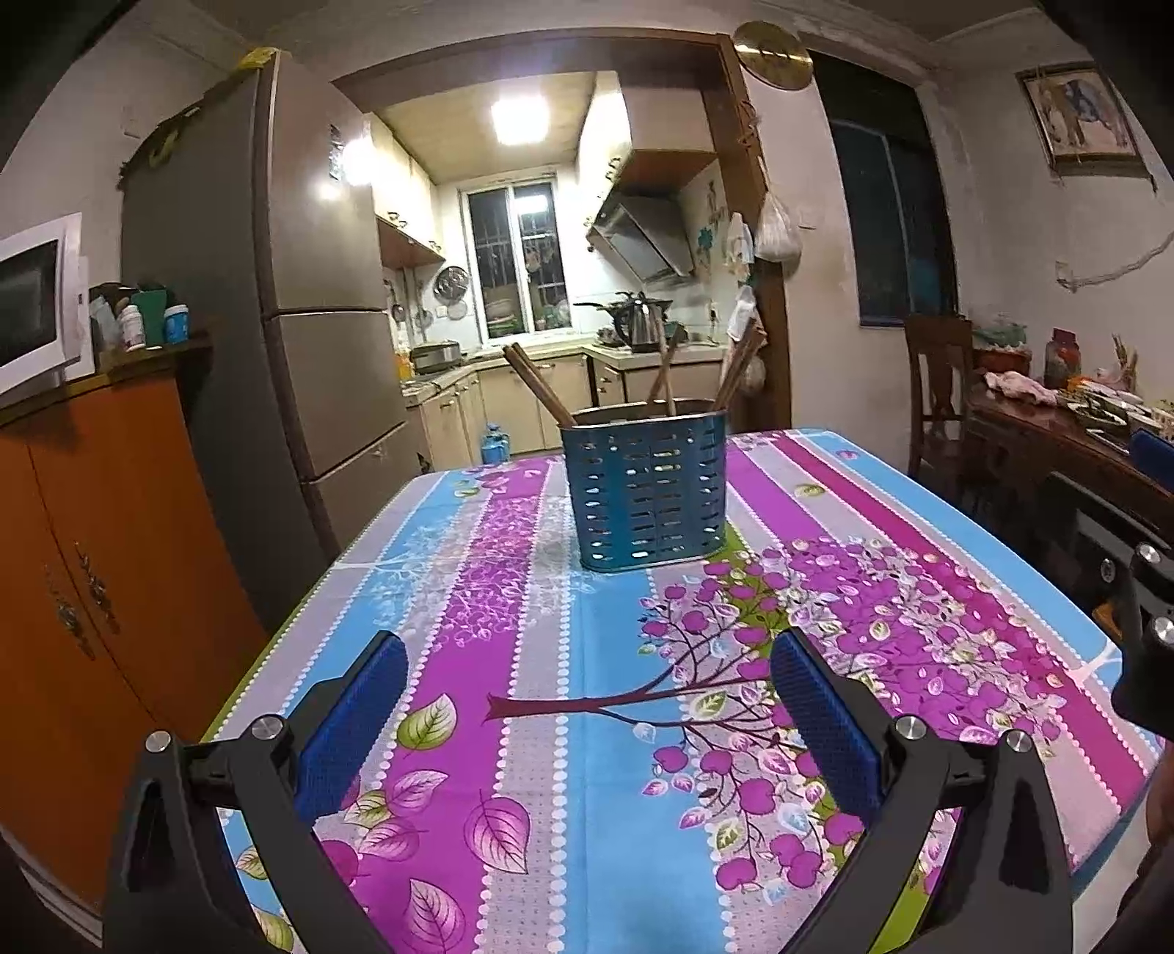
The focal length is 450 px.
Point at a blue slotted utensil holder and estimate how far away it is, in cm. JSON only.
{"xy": [647, 486], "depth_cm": 39.7}
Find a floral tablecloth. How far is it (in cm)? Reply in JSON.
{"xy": [515, 732], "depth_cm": 26.3}
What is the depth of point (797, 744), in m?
0.219
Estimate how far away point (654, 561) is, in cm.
42.8
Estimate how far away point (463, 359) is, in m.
3.099
